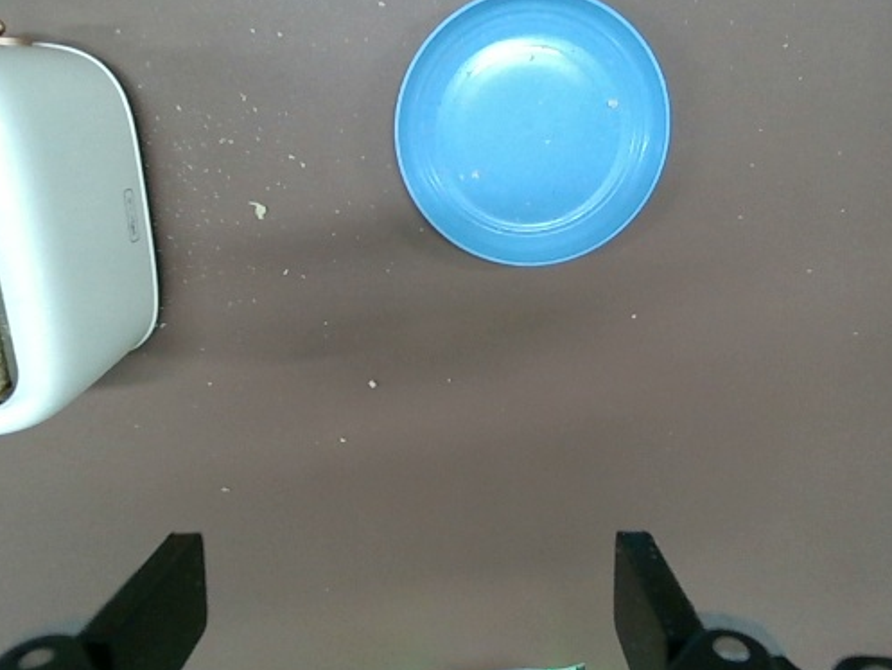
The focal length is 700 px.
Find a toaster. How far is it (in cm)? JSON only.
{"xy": [22, 124], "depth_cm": 36.2}
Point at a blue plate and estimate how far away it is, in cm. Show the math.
Pixel: (532, 115)
Edge pixels: (395, 125), (668, 125)
Size in the image = 668 - 395 = 273 px
Physical size: about 19.8 cm
Distance = focal length * physical size / size in the image = 700 * 19.8 / 273 = 50.8 cm
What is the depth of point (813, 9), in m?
0.505
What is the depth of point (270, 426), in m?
0.587
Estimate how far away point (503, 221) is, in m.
0.536
